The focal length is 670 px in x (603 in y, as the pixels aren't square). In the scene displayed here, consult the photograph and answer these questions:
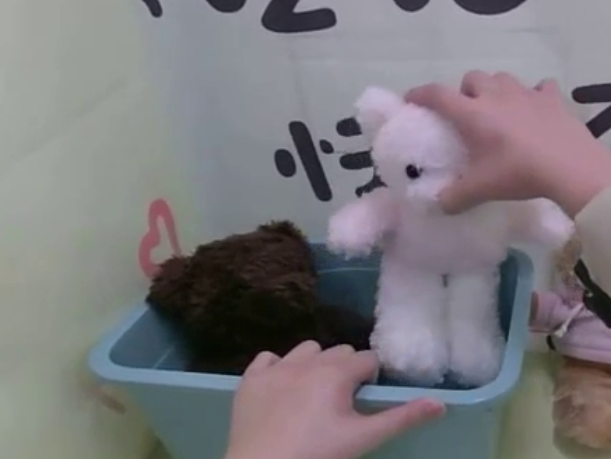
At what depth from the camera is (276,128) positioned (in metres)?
0.663

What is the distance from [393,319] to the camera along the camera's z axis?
0.560 meters

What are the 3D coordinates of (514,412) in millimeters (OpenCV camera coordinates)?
(205, 203, 636)

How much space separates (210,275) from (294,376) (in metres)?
0.179

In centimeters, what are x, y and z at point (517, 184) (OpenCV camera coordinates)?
(13.5, -3.3, 41.7)

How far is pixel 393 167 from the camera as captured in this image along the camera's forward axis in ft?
1.600

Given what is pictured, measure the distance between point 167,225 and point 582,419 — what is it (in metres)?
0.418

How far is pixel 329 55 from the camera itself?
0.613 metres

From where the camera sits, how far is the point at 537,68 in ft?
1.877

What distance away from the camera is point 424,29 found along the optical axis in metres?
0.584

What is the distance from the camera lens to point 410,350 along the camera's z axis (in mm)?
540

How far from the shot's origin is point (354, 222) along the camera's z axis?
53.1cm

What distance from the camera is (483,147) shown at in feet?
1.409

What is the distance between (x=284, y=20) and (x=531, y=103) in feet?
0.859

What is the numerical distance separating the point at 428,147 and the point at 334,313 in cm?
26.7

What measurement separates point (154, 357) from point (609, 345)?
398 millimetres

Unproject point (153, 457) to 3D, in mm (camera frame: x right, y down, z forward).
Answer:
(-140, 240, 685)
